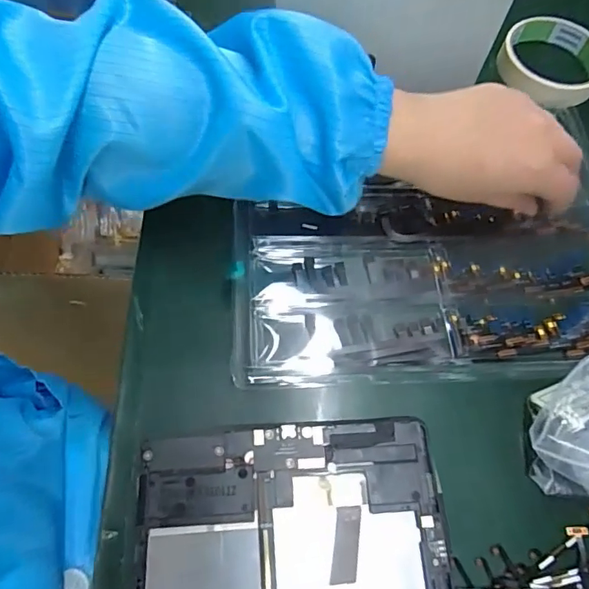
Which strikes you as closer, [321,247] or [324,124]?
[324,124]

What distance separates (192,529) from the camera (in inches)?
9.77

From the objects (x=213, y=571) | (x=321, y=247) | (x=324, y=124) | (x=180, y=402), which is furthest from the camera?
(x=321, y=247)

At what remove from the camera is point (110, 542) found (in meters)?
0.266

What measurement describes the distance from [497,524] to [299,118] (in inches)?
9.82

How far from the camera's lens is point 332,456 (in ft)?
0.864

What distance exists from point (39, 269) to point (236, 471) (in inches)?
15.06

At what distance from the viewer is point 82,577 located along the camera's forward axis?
0.344 m

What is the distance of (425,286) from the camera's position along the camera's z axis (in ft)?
1.096

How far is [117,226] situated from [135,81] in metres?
0.609

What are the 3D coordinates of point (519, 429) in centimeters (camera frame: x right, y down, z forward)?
(13.5, 8.1, 30.1)

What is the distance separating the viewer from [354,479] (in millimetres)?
261

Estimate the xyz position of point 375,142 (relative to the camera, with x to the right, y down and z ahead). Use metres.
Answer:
(0.045, -0.084, 0.278)

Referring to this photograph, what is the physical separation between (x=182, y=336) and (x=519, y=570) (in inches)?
9.03

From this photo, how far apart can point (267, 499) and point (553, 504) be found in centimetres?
16.4

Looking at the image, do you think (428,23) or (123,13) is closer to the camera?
(123,13)

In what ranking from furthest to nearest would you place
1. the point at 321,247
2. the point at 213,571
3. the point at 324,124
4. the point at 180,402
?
the point at 321,247, the point at 180,402, the point at 324,124, the point at 213,571

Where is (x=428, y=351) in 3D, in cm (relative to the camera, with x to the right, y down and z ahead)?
(8.4, 3.6, 31.4)

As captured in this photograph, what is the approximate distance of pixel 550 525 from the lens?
28.0cm

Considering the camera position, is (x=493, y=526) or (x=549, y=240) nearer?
(x=493, y=526)

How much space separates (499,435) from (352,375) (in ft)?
0.307

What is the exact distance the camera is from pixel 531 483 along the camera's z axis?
11.40 inches

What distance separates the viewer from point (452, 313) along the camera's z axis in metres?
0.325
